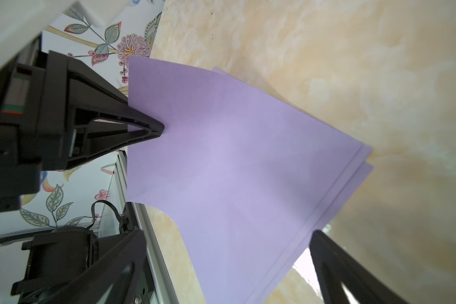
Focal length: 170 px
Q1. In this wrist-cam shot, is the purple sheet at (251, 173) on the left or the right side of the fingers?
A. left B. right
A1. B.

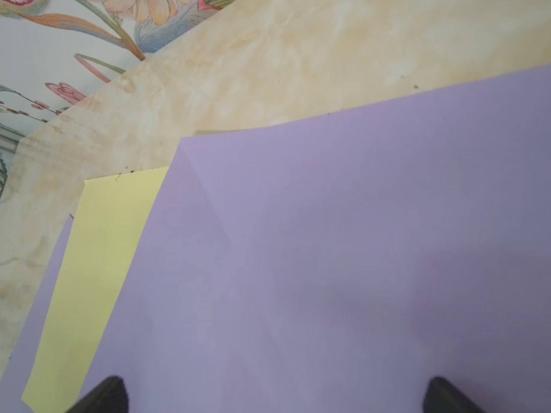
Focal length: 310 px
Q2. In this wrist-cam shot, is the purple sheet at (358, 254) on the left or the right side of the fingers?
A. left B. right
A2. B.

